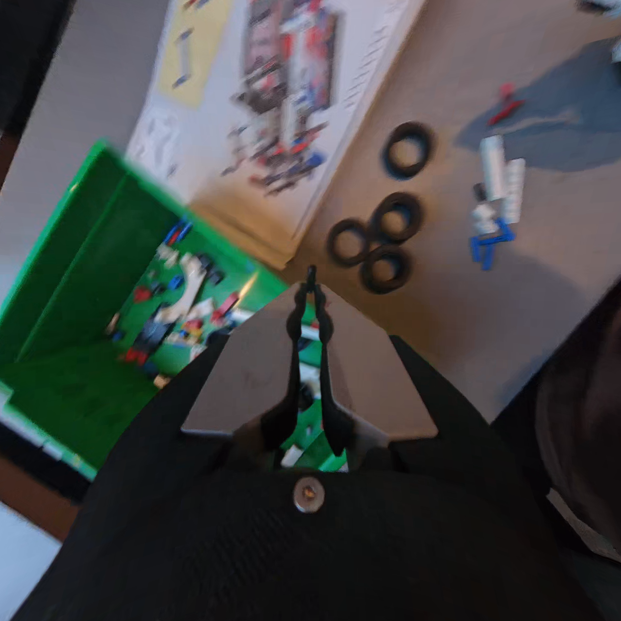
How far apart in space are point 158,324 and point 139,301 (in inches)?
1.30

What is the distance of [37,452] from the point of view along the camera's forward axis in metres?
0.330

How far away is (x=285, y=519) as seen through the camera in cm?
4.7

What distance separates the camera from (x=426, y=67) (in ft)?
0.780

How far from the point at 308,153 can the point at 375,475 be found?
10.22 inches

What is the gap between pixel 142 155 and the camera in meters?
0.262

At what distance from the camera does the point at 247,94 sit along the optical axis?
238 millimetres

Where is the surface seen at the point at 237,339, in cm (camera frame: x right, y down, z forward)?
(-2.6, 1.0, 9.3)

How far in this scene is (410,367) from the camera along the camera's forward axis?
0.083 m

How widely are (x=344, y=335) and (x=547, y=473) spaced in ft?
1.618

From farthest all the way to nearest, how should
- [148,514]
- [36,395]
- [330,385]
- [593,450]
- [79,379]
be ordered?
1. [593,450]
2. [79,379]
3. [36,395]
4. [330,385]
5. [148,514]

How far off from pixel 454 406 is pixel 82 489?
1.400ft

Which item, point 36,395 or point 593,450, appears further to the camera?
point 593,450

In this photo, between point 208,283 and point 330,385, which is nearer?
point 330,385

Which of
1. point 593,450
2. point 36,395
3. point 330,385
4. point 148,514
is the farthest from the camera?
point 593,450

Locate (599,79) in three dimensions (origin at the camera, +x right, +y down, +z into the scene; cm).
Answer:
(25.1, -20.1, 22.8)

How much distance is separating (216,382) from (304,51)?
0.280 meters

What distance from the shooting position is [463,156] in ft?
0.808

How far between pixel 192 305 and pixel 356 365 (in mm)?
250

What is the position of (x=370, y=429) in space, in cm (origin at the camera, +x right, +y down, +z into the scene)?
(1.5, 2.9, 6.5)

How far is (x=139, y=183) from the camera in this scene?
21.1 centimetres

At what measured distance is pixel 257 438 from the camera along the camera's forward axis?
0.220 ft

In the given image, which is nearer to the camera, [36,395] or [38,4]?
[36,395]
